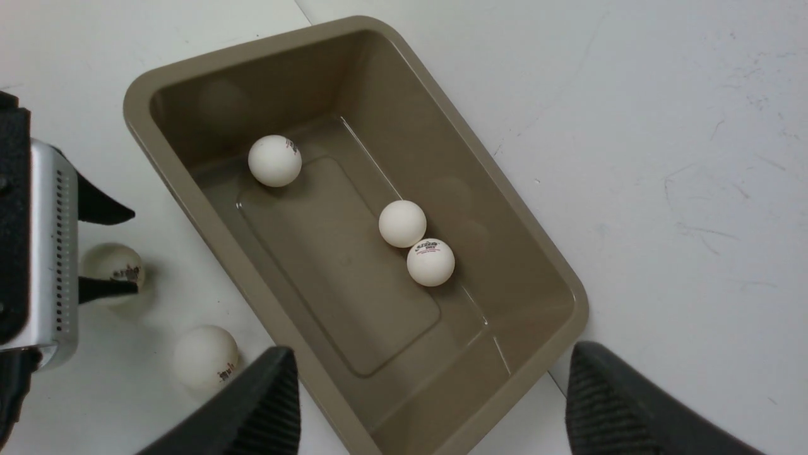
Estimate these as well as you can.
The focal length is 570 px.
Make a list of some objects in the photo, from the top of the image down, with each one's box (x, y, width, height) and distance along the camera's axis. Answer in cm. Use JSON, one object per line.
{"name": "brown plastic bin", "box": [124, 17, 464, 438], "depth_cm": 45.0}
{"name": "white ping pong ball", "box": [248, 135, 54, 52], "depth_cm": 43.5}
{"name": "white ping pong ball", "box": [379, 200, 48, 48], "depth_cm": 46.9}
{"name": "white ping pong ball", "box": [407, 238, 48, 49], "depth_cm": 46.3}
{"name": "white ping pong ball", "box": [173, 325, 66, 66], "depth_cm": 35.8}

